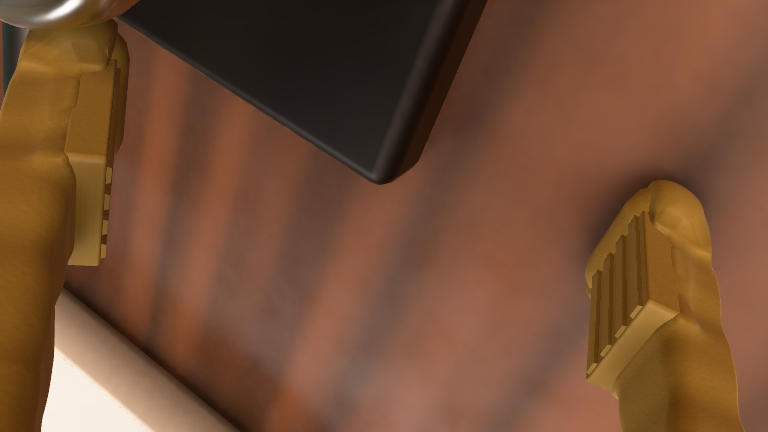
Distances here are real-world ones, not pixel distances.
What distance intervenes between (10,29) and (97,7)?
0.03 m

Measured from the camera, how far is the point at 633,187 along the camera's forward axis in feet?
0.46

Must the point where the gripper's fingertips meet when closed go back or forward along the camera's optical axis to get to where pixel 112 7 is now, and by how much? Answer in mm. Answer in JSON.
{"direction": "back", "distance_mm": 37}

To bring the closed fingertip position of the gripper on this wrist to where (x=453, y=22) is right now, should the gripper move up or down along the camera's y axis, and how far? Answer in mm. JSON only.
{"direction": "up", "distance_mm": 26}

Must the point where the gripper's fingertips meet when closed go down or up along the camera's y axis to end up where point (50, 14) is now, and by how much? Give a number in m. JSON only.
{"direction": "up", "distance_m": 0.019}

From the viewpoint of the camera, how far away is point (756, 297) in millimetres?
138

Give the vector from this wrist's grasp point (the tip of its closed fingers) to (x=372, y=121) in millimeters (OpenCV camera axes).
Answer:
(-2, -9, 9)

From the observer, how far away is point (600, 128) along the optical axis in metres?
0.14

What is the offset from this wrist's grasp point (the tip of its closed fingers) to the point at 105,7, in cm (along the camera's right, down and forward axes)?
(-4.1, -1.9, -3.9)

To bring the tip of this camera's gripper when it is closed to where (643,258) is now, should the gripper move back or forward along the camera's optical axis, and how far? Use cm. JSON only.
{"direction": "back", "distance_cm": 1.8}

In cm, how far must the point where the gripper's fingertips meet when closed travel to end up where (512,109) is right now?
3.5

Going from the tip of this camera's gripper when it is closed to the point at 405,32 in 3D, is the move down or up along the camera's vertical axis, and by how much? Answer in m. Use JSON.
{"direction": "up", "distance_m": 0.025}

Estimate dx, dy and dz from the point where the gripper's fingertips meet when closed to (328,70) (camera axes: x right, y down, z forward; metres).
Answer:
(-0.012, -0.020, 0.010)

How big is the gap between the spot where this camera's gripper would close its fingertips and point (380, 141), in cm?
1.1

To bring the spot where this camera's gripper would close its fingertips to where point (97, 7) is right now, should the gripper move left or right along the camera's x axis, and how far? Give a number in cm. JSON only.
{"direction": "left", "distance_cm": 4.1}

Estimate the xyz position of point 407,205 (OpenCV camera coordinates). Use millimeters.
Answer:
(6, -3, 174)

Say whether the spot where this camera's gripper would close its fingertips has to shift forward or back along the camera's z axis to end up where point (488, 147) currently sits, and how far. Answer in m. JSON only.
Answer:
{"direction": "forward", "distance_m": 0.020}

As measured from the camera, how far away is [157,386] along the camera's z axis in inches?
10.05
